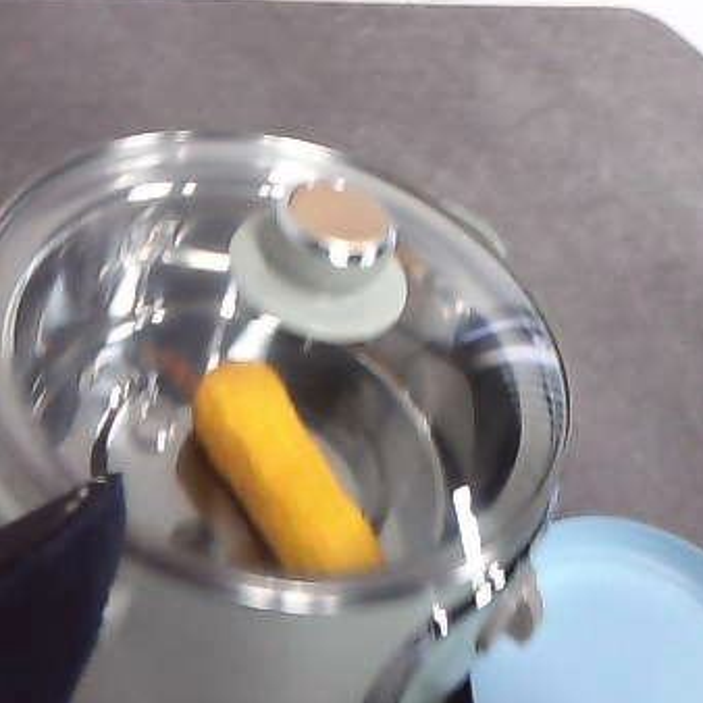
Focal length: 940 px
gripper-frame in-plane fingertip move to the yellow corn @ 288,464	6.8 centimetres left / 13.3 centimetres down
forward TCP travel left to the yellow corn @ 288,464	24.1 centimetres
